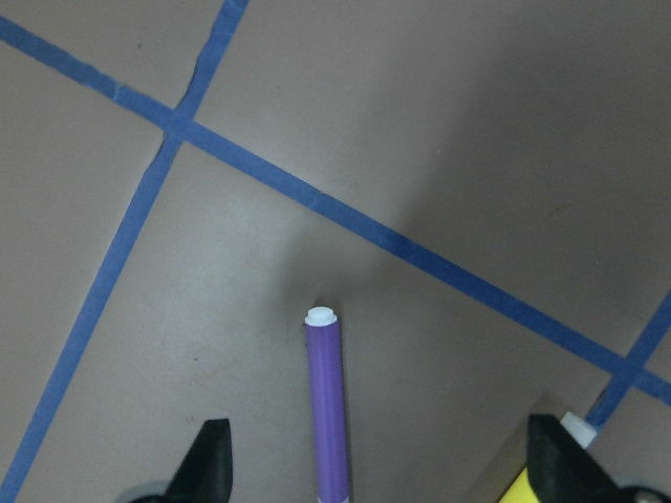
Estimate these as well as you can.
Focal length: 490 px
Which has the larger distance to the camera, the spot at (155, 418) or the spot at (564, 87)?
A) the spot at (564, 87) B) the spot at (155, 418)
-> B
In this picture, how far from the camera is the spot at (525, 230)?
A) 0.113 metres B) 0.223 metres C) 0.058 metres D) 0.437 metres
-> B
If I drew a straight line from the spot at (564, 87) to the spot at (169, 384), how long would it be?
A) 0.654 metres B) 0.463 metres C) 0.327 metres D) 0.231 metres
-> D
